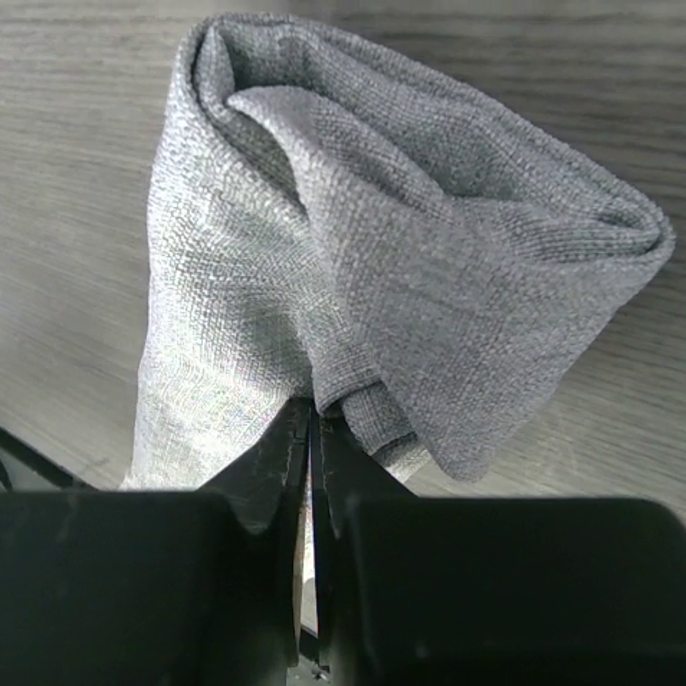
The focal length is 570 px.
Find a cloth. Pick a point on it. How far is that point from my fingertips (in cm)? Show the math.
Where the fingertips would meet: at (307, 412), depth: about 14.9 cm
Cloth: at (378, 245), depth: about 9.1 cm
Forward = object depth - fingertip depth = 9.1 - 14.9 = -5.8 cm
Right of the fingertips: about 1.3 cm
Down from the fingertips: about -3.4 cm
Straight-line distance = sqrt(forward^2 + right^2 + down^2) = sqrt((-5.8)^2 + 1.3^2 + (-3.4)^2) = 6.8 cm
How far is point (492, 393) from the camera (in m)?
0.10
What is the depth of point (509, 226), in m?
0.09
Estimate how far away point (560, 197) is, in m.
0.09
